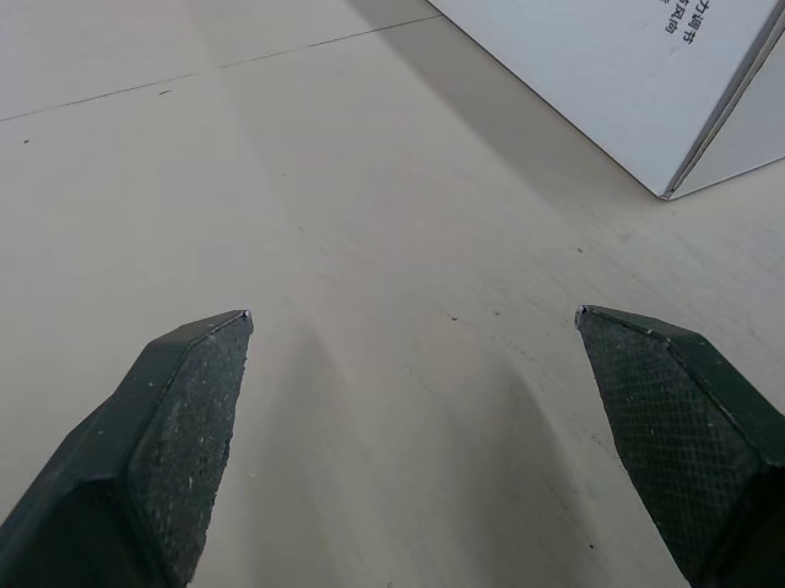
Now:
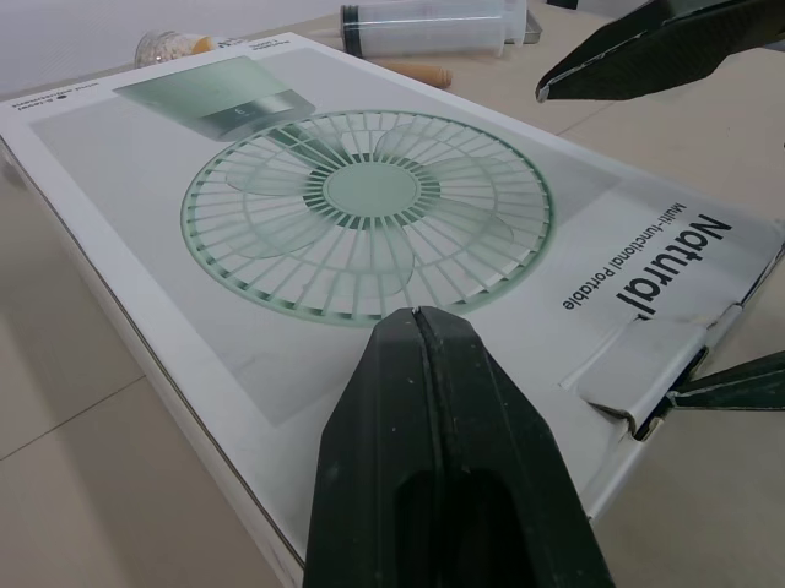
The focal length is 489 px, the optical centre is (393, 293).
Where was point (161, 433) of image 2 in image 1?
[465, 45]
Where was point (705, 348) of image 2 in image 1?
out of view
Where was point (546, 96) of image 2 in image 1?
out of view
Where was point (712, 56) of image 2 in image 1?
out of view
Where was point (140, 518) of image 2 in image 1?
[459, 79]
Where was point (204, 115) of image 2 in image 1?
out of view
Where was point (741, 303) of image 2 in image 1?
out of view
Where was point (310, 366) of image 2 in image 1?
out of view
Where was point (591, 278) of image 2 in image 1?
out of view
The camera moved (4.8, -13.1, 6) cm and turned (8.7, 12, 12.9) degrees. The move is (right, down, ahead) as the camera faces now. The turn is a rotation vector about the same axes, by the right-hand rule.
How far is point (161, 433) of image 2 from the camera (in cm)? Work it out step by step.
Match in image 1: (465, 45)
Lens distortion: small
Without the rotation = (465, 45) rotated by (-8.7, -12, -12.9) degrees = (316, 134)
Parallax in y = 134 - 433 = -299 px
Pixels from centre = 134 - 293 = -159 px
Depth = (focal length * move down - pixels from centre * move ahead) / parallax = (489 * (-13.1) - (-159) * 6) / (-299) = (-6405.9 - (-954)) / (-299) = -5451.9 / (-299) = 18.2 cm
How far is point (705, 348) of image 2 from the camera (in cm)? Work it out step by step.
Match in image 1: out of view, so can't triangulate
Depth ≈ 10.8 cm
